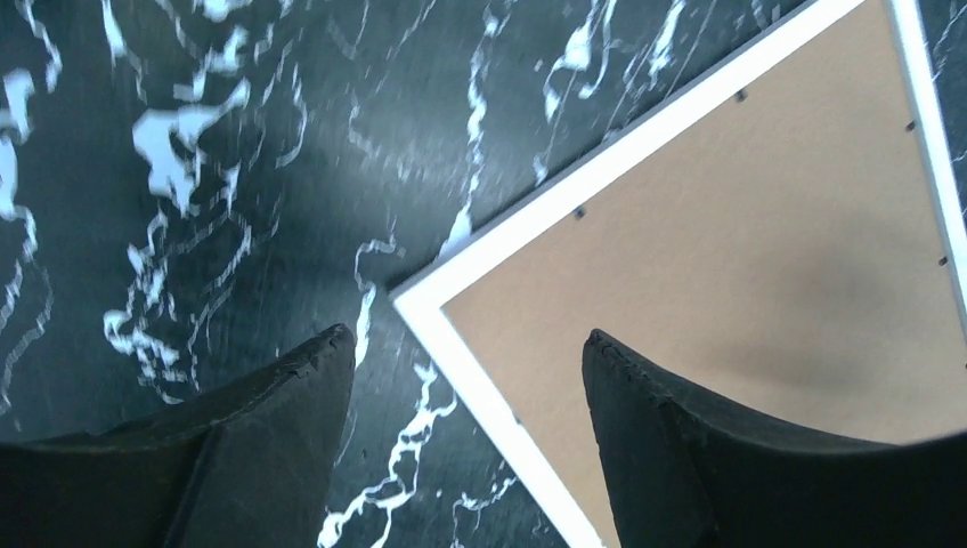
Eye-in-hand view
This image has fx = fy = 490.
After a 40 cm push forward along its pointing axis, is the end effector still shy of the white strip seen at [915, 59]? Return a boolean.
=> false
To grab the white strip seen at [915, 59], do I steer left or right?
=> right
